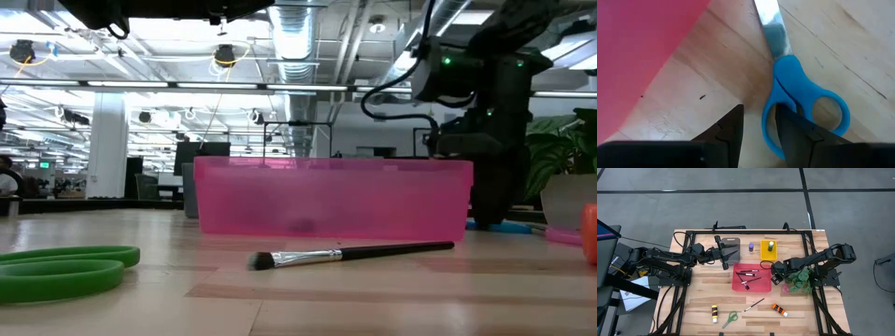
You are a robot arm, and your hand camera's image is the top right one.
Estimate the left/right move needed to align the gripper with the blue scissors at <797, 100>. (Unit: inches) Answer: Right: 1.0 inches
